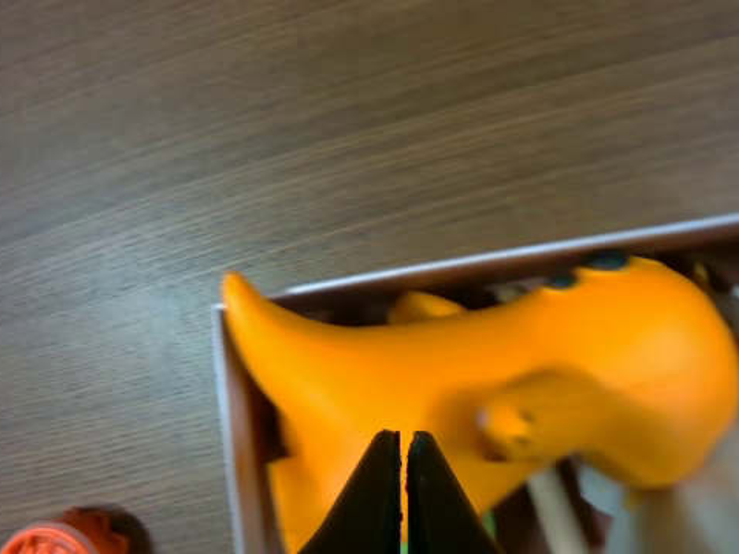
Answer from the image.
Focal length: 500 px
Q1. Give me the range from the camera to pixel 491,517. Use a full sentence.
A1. From where the picture was taken, pixel 491,517 is about 20.2 centimetres away.

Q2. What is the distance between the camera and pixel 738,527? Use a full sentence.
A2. In this image, the depth of pixel 738,527 is roughly 12.8 centimetres.

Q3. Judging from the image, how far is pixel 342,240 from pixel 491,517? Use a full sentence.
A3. The segment joining pixel 342,240 and pixel 491,517 has a length of 13.6 centimetres.

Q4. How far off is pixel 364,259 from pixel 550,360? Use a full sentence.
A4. In the real scene, pixel 550,360 and pixel 364,259 are separated by 11.4 centimetres, point to point.

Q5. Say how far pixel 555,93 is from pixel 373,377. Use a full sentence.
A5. In the real scene, pixel 555,93 and pixel 373,377 are separated by 16.1 centimetres, point to point.

